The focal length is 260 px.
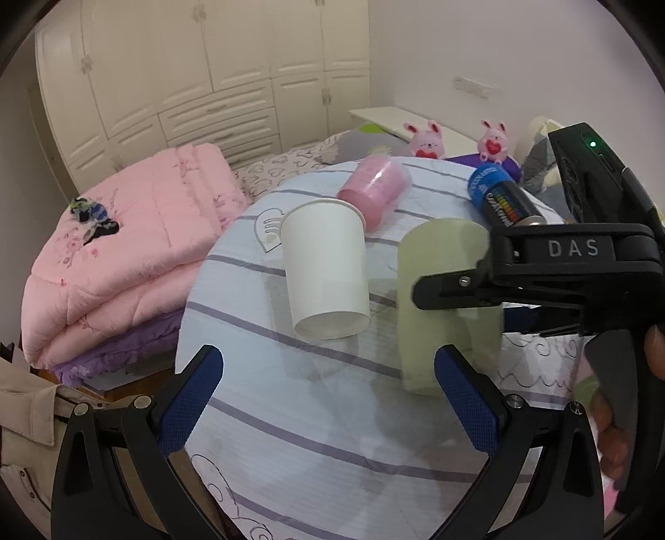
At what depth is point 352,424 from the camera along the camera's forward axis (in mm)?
146

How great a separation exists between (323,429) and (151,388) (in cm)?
101.0

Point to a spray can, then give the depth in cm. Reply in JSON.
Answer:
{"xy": [503, 195], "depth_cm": 22.4}

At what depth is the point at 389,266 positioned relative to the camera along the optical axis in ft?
0.763

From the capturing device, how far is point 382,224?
27.0 centimetres

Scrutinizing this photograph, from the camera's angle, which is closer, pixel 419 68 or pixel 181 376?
pixel 181 376

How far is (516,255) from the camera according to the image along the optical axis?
75mm

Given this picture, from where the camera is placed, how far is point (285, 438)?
14.1cm

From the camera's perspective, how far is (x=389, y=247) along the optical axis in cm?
24.7

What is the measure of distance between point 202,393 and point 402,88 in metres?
1.913

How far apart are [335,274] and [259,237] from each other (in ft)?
0.441

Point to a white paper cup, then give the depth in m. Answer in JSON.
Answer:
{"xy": [324, 270], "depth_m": 0.165}

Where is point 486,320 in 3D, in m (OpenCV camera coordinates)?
(0.088, 0.025, 0.120)

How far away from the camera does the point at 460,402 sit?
0.077 m

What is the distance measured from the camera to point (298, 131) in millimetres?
1693

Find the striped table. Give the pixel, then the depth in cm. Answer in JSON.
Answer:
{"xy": [316, 420], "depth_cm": 14.9}

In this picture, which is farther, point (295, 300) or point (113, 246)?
point (113, 246)

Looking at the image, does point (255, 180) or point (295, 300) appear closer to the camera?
point (295, 300)

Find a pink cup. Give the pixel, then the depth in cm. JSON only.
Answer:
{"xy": [374, 191], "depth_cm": 23.5}

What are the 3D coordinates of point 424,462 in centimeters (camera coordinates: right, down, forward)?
(6.3, 12.2, 12.3)

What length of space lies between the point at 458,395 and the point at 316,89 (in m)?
1.990
